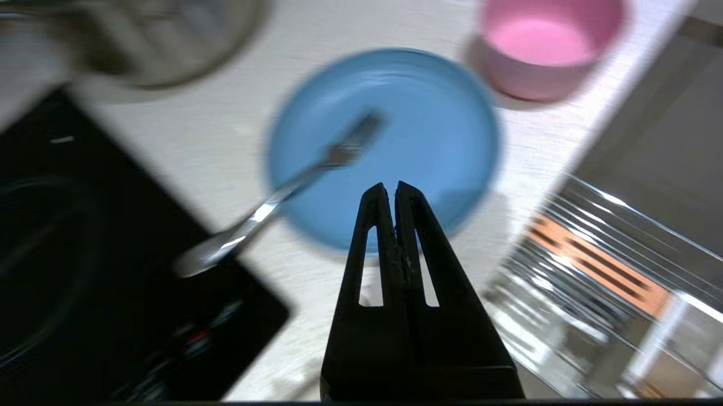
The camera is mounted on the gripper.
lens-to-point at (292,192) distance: 31.2cm.
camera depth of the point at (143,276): 31.4cm.
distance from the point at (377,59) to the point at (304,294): 22.3cm.
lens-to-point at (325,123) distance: 33.4cm.
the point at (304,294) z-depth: 28.6cm.
